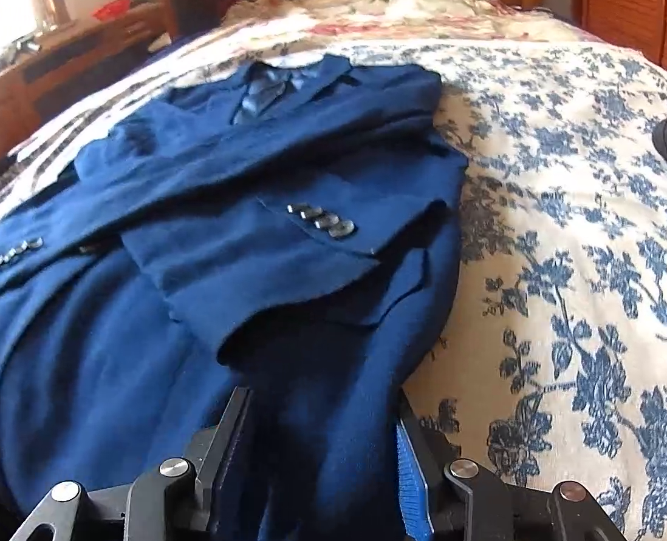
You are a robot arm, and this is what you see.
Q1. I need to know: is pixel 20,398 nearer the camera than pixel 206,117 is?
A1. yes

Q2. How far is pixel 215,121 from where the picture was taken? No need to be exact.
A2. The depth of pixel 215,121 is 41 cm.

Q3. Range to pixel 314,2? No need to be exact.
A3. From the viewpoint of this photo, pixel 314,2 is 126 cm away.

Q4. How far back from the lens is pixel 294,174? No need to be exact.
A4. The distance from the camera to pixel 294,174 is 25 cm.

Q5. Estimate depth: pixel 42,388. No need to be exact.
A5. Relative to the camera, pixel 42,388 sits at a depth of 14 cm.

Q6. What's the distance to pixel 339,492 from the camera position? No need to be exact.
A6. The range from the camera to pixel 339,492 is 9 cm.

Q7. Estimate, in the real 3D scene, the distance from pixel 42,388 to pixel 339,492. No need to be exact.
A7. Going straight from pixel 42,388 to pixel 339,492 covers 16 cm.

